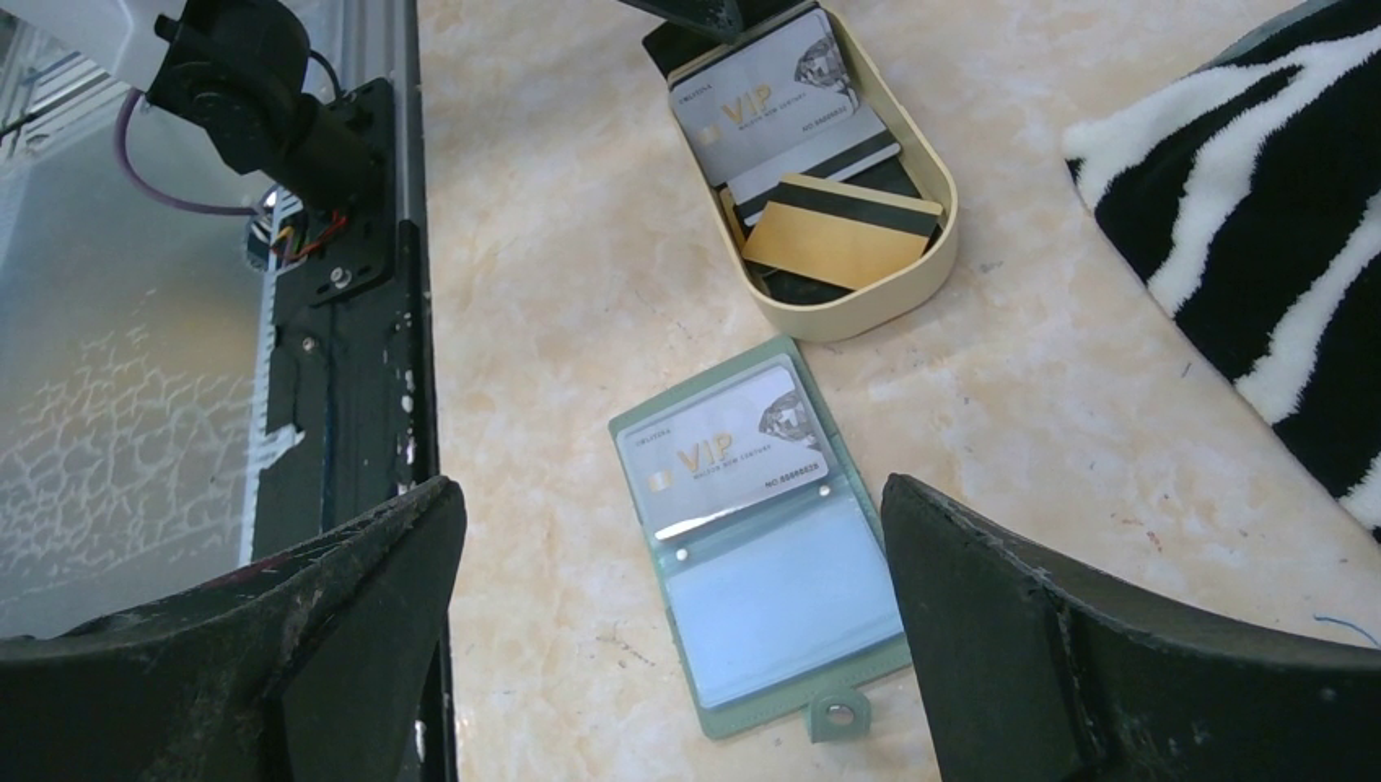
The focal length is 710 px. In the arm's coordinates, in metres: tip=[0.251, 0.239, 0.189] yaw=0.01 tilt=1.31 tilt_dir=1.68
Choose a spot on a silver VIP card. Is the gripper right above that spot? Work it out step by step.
Silver VIP card: at (732, 452)
Spot straight below the gripper: (808, 602)
Error right in the picture ≈ -0.030 m
Error up in the picture ≈ 0.068 m
Picture right, in the arm's axes = (cos(yaw), sin(yaw)) = (cos(0.01), sin(0.01)) = (1.000, 0.010)
Picture up, in the arm's axes = (-sin(yaw), cos(yaw)) = (-0.010, 1.000)
Move = error right × picture right + error up × picture up = -0.030 × (1.000, 0.010) + 0.068 × (-0.010, 1.000) = (-0.031, 0.068) m
Goal = tip + move = (0.251, 0.239) + (-0.031, 0.068) = (0.220, 0.307) m
Distance to move = √((-0.031)² + 0.068²) = 0.075 m
Lined up (within 0.02 m)? 0.075 ≥ 0.02, so no
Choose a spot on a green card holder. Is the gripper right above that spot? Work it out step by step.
Green card holder: at (818, 691)
Spot straight below the gripper: (808, 602)
Error right in the picture ≈ 0.002 m
Error up in the picture ≈ -0.034 m
Picture right, in the arm's axes = (cos(yaw), sin(yaw)) = (cos(0.01), sin(0.01)) = (1.000, 0.010)
Picture up, in the arm's axes = (-sin(yaw), cos(yaw)) = (-0.010, 1.000)
Move = error right × picture right + error up × picture up = 0.002 × (1.000, 0.010) + (-0.034) × (-0.010, 1.000) = (0.002, -0.034) m
Goal = tip + move = (0.251, 0.239) + (0.002, -0.034) = (0.253, 0.205) m
Distance to move = √(0.002² + (-0.034)²) = 0.034 m
Lined up (within 0.02 m)? 0.034 ≥ 0.02, so no
